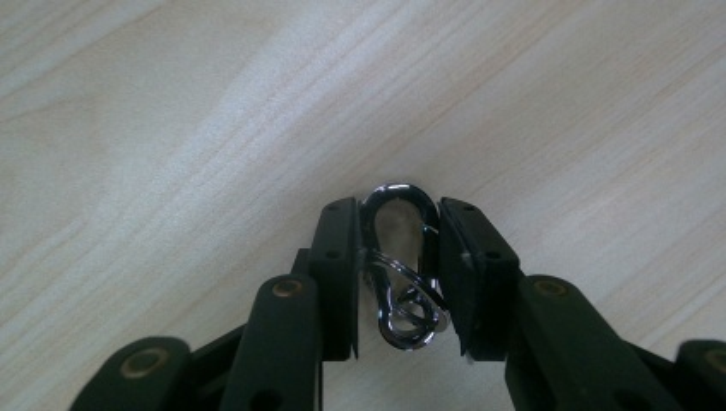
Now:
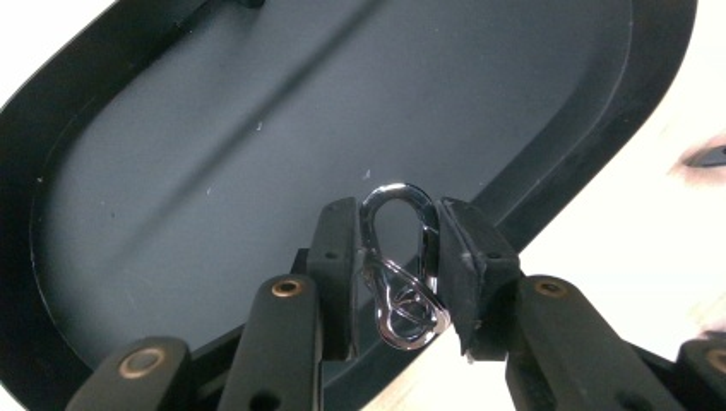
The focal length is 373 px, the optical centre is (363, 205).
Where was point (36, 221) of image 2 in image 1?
out of view
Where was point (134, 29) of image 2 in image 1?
out of view
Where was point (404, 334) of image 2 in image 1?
moved
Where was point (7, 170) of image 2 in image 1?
out of view
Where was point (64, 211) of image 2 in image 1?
out of view
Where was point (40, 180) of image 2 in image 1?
out of view
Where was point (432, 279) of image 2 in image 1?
moved
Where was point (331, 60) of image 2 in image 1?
out of view
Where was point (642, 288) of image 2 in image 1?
out of view
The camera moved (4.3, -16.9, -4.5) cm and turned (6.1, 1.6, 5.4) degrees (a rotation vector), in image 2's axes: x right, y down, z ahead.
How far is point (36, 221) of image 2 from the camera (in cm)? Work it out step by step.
Same point in image 1: out of view, so can't triangulate
Depth by eye ≈ 14.1 cm
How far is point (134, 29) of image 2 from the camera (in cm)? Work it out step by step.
Same point in image 1: out of view, so can't triangulate
Depth by eye ≈ 13.3 cm
